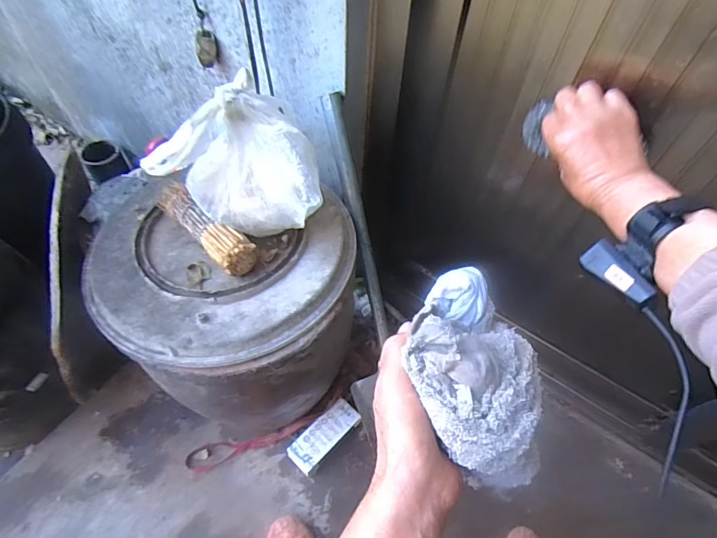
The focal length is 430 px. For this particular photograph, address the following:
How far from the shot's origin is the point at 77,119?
3.404ft

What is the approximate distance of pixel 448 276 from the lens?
0.327 meters

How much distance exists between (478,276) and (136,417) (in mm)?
699

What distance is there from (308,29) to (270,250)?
9.69 inches

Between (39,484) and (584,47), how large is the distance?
96.2 centimetres

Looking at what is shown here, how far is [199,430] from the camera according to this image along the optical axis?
0.765 meters

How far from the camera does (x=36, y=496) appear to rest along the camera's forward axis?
68.5 cm

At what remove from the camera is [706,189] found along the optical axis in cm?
42.9

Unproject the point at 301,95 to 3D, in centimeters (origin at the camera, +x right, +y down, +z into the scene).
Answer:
(-7.3, -22.1, 55.4)

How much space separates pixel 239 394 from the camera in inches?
20.17

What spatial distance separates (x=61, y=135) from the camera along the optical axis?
1.103m

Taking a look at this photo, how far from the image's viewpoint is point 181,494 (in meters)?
0.701

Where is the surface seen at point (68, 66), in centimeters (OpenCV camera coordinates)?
(-57.5, -40.1, 86.1)

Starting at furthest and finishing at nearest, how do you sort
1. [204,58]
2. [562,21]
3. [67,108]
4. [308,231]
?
[67,108] > [204,58] > [308,231] > [562,21]

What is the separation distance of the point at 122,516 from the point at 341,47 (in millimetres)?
745

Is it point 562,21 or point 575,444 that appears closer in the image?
point 562,21

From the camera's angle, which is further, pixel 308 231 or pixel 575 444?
pixel 575 444

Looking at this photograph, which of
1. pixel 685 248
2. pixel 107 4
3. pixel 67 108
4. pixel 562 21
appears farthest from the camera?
pixel 67 108

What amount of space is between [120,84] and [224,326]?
0.611m

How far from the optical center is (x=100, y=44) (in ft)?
2.410

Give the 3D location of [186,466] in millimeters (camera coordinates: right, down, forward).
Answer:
(-286, 328, 721)

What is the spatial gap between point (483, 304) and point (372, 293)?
1.042 feet

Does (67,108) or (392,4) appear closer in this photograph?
(392,4)
